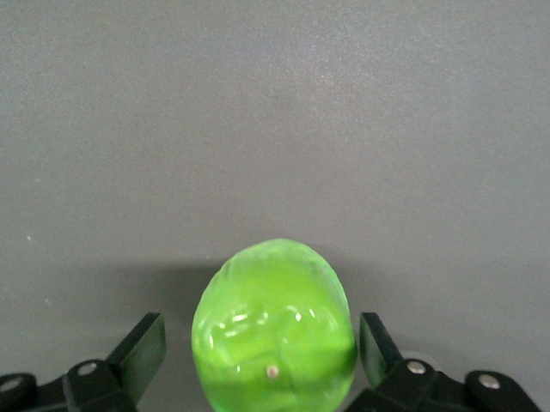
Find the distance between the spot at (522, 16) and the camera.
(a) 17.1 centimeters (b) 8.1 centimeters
(a)
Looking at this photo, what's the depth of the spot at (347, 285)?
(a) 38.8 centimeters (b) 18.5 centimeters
(b)
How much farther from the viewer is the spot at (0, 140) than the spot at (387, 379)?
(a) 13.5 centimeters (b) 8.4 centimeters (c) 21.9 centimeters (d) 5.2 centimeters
(b)
